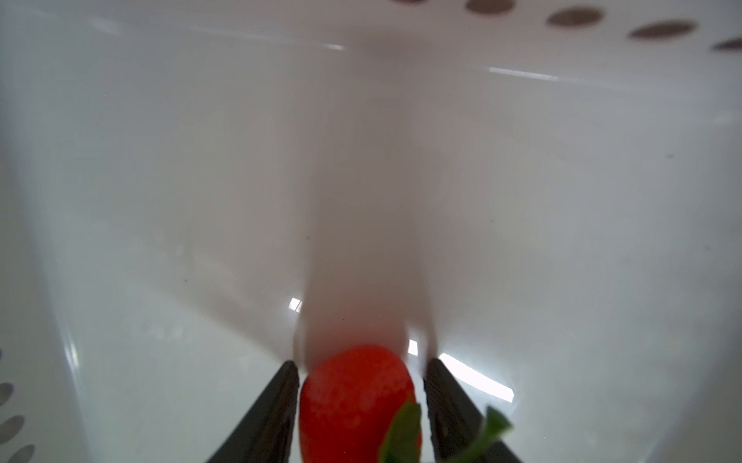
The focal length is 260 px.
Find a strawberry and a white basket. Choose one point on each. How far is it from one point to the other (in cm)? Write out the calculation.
Strawberry: at (353, 400), depth ≈ 7.6 cm
White basket: at (160, 200), depth ≈ 8.3 cm
Offset in the image plane ≈ 8.4 cm
Depth offset = 8.3 - 7.6 = 0.7 cm
Straight-line distance = √(offset in the image plane² + depth offset²) = √(8.4² + 0.7²) = 8.4 cm
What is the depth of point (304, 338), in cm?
9.4
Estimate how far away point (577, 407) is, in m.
0.092
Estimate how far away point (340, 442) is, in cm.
7.3
